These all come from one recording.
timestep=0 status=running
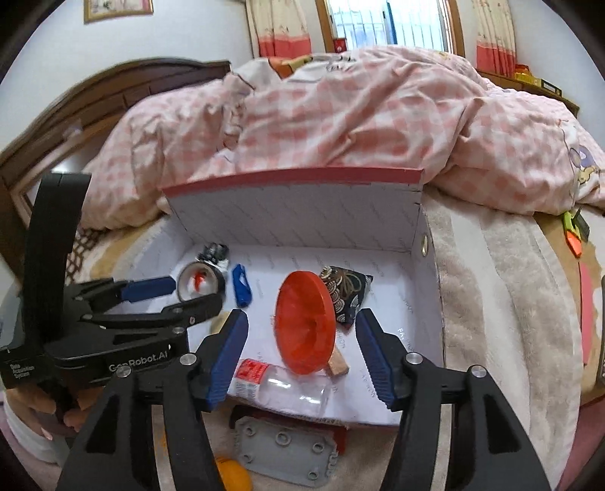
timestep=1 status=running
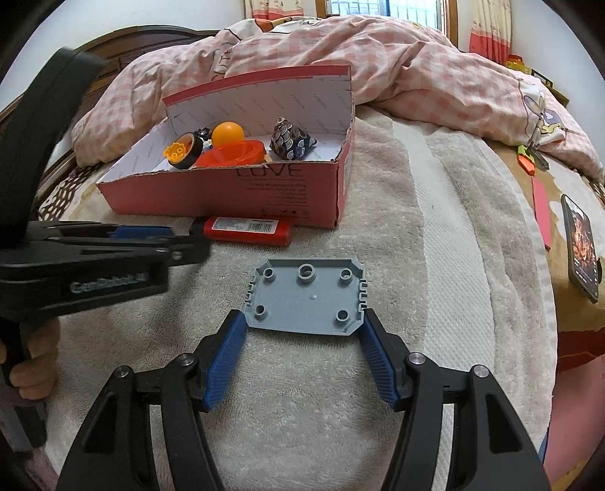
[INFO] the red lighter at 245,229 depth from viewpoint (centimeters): 16
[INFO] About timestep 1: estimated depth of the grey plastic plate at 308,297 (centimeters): 13
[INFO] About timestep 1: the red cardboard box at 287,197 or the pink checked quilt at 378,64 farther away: pink checked quilt
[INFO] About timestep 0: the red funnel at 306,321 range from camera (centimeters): 16
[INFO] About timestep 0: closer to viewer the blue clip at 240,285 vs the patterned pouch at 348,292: patterned pouch
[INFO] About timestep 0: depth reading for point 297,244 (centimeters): 25
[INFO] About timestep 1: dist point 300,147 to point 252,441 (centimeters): 23
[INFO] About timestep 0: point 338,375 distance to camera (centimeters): 15
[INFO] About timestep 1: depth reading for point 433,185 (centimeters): 18
